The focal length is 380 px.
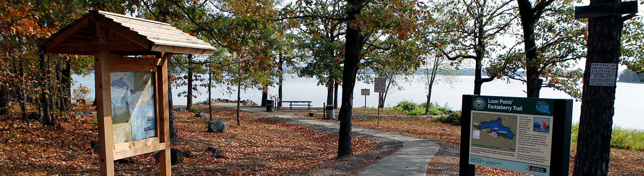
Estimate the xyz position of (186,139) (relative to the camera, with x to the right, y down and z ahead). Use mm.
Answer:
(-3963, 1518, 11172)

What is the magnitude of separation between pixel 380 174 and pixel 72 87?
1502 centimetres

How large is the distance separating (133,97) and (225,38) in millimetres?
3635

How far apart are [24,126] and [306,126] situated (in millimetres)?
10513

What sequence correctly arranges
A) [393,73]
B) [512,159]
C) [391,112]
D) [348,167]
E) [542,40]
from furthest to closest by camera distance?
[391,112]
[393,73]
[542,40]
[348,167]
[512,159]

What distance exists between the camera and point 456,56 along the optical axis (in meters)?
16.8

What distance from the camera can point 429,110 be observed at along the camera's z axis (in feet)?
93.1

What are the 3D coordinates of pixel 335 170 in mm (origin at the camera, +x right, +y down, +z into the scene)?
(294, 1744, 8086)

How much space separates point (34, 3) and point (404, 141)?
10.8m

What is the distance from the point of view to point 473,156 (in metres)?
5.05

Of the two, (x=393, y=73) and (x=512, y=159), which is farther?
(x=393, y=73)

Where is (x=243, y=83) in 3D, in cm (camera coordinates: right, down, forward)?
(-347, -21, 1678)

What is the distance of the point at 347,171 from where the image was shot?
26.0 feet

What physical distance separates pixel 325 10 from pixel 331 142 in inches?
240

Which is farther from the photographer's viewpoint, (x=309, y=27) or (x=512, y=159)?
(x=309, y=27)

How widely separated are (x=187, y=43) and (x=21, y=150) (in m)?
6.36

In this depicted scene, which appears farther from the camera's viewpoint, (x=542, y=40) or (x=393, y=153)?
(x=542, y=40)

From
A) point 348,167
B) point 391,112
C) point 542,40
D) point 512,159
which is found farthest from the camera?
point 391,112

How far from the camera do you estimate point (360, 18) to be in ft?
25.9

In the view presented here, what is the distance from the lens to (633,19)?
422 inches

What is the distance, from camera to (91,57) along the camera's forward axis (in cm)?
1288

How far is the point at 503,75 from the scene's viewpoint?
12.9m

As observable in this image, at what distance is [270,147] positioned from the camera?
1210 centimetres
